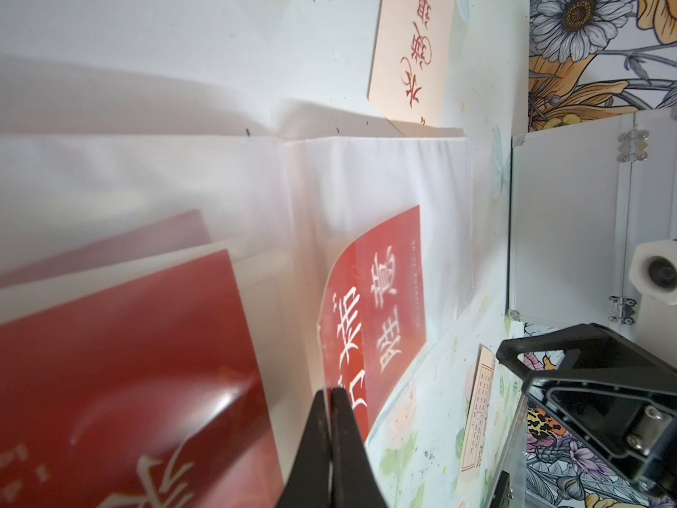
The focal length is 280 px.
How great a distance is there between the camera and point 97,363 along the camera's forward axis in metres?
0.063

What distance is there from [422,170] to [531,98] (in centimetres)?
48.0

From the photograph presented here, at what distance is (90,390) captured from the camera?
0.063 metres

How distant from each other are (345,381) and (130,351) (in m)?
0.091

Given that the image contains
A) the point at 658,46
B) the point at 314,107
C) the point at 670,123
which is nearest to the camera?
the point at 314,107

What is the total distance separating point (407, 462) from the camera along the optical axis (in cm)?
22.0

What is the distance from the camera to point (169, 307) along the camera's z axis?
2.88 inches

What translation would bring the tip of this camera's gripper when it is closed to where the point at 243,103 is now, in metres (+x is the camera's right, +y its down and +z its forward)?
(-0.032, -0.097, 0.001)

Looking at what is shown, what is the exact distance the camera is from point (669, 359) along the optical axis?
20.0 cm

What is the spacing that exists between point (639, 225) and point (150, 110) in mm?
473

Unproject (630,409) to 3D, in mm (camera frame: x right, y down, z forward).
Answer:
(182, 91, 184)

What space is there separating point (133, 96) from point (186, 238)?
0.124 ft

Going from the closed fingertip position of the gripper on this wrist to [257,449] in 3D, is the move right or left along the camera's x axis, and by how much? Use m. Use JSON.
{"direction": "left", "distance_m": 0.026}

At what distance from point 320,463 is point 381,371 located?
10.1cm

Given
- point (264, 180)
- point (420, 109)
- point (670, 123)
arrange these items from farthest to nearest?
point (670, 123), point (420, 109), point (264, 180)

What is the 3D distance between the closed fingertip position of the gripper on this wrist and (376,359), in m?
0.063

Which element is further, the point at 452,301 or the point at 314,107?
the point at 452,301

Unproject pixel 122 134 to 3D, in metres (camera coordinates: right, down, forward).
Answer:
(-0.056, -0.029, 0.072)

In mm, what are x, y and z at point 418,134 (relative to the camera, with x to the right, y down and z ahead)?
(55, -77, 196)

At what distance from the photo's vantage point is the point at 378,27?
6.12 inches

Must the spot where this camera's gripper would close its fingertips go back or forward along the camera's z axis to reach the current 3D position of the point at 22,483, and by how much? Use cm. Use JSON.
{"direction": "back", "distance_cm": 4.1}

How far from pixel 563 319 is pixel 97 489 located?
48.1 cm

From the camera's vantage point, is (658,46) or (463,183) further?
(658,46)

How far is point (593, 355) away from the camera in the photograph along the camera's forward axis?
22.2 centimetres

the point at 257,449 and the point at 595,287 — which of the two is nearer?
the point at 257,449

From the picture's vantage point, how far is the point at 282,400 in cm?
10.7

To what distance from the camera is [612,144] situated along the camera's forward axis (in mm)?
336
